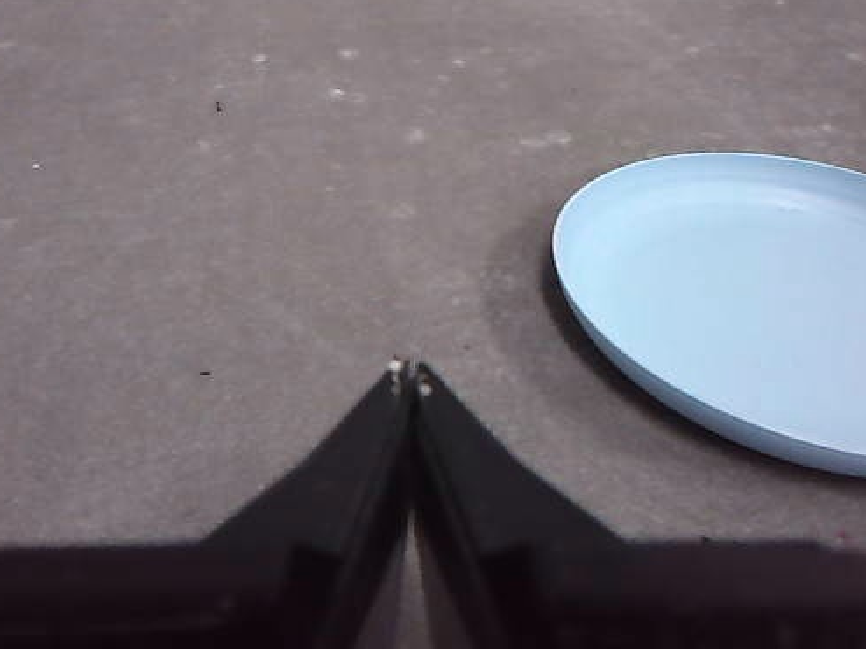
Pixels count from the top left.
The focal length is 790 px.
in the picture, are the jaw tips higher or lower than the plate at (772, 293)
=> lower
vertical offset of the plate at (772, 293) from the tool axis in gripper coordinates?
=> down 7.4 centimeters
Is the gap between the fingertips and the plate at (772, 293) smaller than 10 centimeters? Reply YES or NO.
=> NO
